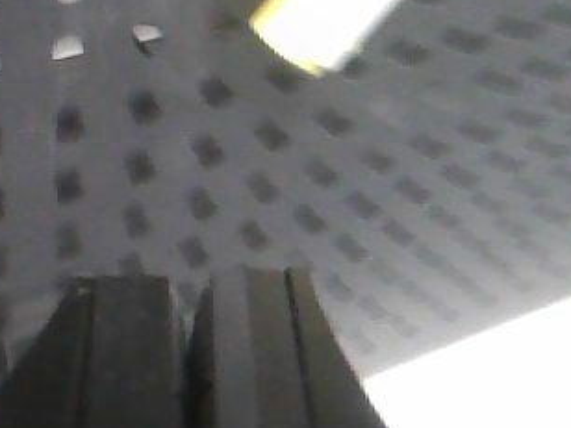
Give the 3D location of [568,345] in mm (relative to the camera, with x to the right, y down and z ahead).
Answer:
(100, 46, 349)

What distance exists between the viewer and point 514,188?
280 millimetres

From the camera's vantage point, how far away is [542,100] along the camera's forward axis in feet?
0.84

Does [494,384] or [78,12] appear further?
[494,384]

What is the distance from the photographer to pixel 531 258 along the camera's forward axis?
0.32 metres

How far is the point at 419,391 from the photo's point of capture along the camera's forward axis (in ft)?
1.05

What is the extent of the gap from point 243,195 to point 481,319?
0.457 ft

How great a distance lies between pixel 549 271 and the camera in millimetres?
330

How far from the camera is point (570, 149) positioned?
0.923 feet

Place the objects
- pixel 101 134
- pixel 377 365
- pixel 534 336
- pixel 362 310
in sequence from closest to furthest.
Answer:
pixel 101 134 < pixel 362 310 < pixel 377 365 < pixel 534 336

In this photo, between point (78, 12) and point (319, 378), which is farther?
point (78, 12)

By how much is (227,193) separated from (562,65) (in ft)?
0.33

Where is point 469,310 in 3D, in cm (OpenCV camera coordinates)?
(6.0, 3.1, 31.8)

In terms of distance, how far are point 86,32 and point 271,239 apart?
0.285 ft

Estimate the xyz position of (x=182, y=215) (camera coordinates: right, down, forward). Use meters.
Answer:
(-0.024, 0.001, 0.210)

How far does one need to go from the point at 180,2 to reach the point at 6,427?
0.361ft

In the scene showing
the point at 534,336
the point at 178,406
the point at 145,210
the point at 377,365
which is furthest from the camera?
the point at 534,336

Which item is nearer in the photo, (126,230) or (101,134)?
(101,134)

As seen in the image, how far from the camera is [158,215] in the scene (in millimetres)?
206

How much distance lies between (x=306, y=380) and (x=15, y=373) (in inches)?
1.09

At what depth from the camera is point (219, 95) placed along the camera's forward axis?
19.2cm

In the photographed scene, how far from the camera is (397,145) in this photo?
235mm

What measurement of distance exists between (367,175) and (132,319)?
0.14 meters
